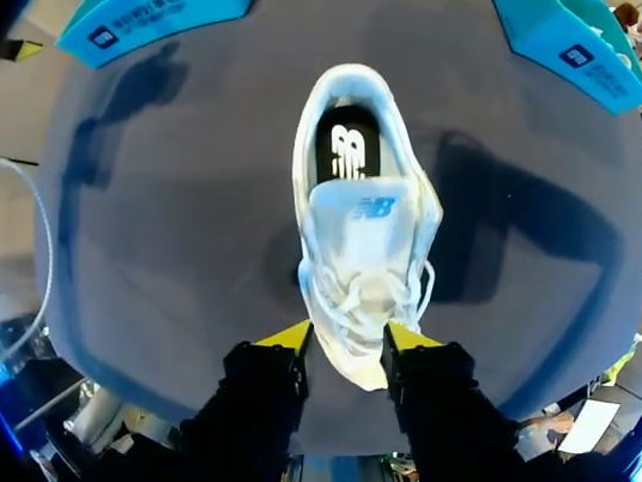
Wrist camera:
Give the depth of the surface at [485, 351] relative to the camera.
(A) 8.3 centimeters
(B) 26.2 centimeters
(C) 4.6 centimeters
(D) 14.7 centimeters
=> (B)
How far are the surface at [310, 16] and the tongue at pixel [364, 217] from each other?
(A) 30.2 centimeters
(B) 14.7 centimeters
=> (A)
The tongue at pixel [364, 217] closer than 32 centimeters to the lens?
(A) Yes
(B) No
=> (A)
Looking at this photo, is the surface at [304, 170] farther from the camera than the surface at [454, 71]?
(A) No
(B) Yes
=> (A)
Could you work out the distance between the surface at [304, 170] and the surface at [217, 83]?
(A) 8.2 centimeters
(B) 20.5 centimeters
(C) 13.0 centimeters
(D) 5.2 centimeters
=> (B)
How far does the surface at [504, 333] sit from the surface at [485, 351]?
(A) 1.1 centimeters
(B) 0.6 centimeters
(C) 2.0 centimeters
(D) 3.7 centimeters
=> (D)
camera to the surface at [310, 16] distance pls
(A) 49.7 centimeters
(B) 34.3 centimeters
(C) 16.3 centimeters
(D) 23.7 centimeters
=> (D)
